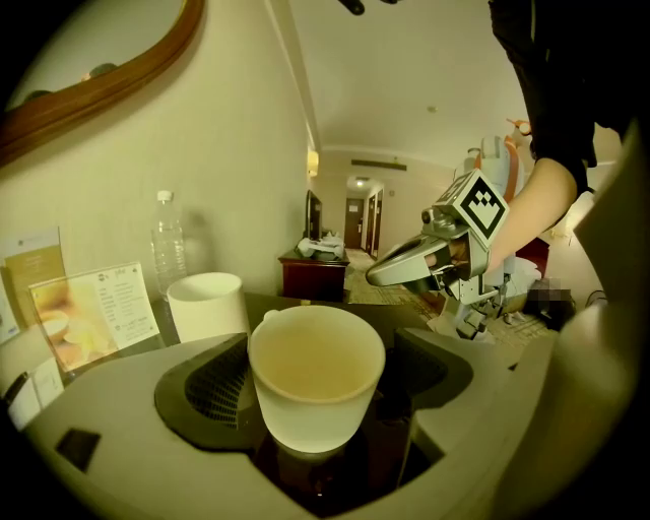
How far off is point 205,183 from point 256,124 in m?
0.452

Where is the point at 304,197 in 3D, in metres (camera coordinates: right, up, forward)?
(-0.201, 0.733, 1.820)

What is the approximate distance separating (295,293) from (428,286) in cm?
96.3

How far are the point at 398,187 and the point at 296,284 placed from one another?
3745mm

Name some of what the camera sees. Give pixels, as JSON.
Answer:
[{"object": "printed card", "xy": [98, 309]}]

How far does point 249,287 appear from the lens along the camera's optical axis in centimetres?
67.1

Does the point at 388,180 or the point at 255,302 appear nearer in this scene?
the point at 255,302

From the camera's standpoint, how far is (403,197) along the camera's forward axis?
3455mm

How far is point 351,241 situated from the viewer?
4470 millimetres

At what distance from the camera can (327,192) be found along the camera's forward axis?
3.604 meters

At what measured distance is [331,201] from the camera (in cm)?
365.7

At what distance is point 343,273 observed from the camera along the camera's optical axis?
973 mm

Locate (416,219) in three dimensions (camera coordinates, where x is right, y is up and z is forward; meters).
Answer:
(2.455, 0.939, 3.475)

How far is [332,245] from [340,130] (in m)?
2.886

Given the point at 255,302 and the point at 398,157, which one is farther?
the point at 398,157

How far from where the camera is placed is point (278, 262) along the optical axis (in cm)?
107.0

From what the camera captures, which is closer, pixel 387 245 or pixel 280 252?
pixel 280 252

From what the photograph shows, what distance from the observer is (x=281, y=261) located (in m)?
1.001
